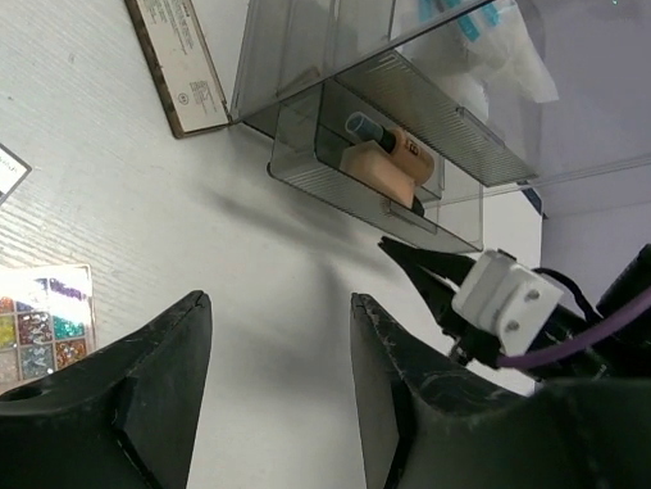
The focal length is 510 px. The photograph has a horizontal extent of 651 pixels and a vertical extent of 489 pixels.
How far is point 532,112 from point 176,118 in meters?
0.311

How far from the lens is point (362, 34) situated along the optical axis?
331 mm

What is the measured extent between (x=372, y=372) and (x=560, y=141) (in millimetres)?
431

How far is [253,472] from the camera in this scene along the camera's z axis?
1.258 ft

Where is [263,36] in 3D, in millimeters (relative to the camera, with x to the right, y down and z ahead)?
(-52, -173, 418)

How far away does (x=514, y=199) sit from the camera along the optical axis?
0.847m

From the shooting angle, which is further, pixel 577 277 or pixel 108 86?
pixel 577 277

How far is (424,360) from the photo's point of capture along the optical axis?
9.3 centimetres

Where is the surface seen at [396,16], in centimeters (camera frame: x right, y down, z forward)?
(4.4, -14.2, 31.5)

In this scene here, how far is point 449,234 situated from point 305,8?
0.728 ft

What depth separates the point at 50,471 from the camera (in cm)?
5.5

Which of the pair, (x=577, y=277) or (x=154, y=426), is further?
(x=577, y=277)

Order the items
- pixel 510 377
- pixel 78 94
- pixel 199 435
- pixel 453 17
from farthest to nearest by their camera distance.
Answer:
pixel 510 377 > pixel 199 435 > pixel 78 94 > pixel 453 17

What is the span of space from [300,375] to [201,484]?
12.1 centimetres

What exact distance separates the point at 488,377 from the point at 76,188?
0.580m

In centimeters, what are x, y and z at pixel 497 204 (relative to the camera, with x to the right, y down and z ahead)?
(26.6, -6.2, 79.5)

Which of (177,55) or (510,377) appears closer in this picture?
(177,55)

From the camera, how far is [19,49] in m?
0.297

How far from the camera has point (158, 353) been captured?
9.4 centimetres

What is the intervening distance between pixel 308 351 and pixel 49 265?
0.752ft

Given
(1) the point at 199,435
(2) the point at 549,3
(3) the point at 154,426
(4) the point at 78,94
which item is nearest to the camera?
(3) the point at 154,426

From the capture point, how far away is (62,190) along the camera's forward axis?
1.001ft

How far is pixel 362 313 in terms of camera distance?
0.125m
